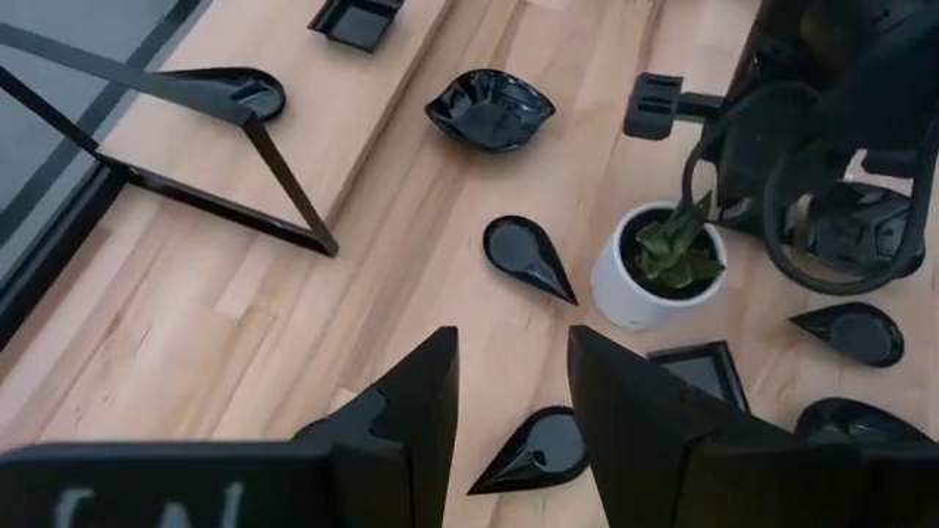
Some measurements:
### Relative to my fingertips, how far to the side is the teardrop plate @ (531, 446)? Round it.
Around 0.03 m to the right.

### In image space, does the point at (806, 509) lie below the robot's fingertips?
Yes.

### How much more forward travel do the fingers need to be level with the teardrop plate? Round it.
0.17 m in the pointing direction.

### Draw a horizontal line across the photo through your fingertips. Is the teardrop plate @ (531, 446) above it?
No.

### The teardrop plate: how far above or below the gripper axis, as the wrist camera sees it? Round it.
Shift 0.17 m down to line up.

